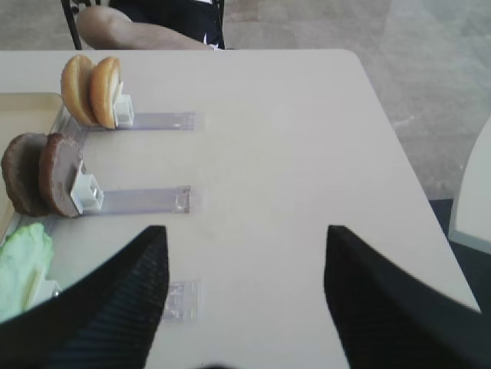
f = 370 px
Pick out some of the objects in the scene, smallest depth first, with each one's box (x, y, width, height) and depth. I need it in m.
1. green lettuce: [0, 223, 54, 99], 0.309 m
2. brown burger patty: [1, 133, 48, 84], 0.373 m
3. brown burger patty: [39, 133, 43, 85], 0.383 m
4. beige tray: [0, 93, 64, 147], 0.556 m

